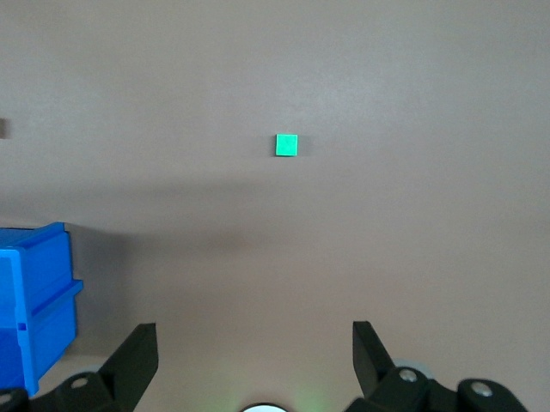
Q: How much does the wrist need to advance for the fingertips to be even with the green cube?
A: ~0.413 meters
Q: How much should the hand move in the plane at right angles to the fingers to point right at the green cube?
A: 0.032 meters to the right, 0.123 meters up
